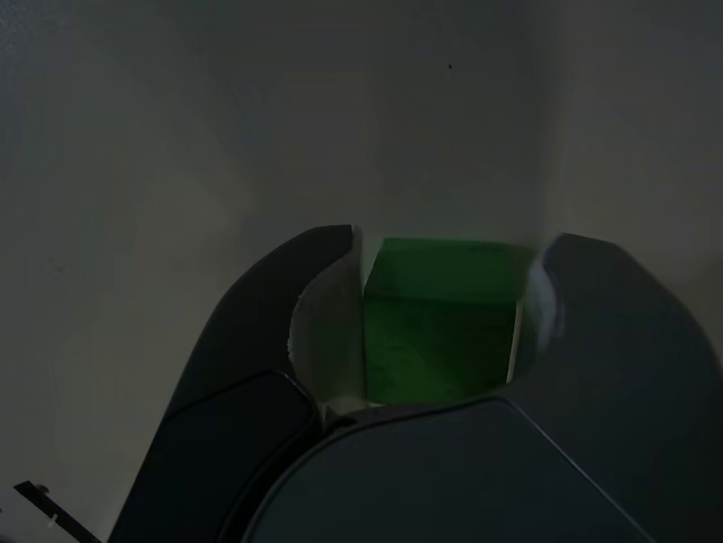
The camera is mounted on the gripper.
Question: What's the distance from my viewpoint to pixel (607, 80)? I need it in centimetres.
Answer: It's 11.7 cm away.

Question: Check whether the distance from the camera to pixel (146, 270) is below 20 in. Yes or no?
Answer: Yes

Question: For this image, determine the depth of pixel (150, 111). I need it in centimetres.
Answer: I'd say 14.8 cm.

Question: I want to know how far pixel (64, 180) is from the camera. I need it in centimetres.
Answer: I'd estimate 16.8 cm.

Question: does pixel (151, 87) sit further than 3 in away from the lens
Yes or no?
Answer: Yes

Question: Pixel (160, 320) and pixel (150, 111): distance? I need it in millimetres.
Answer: Looks like 89 mm.

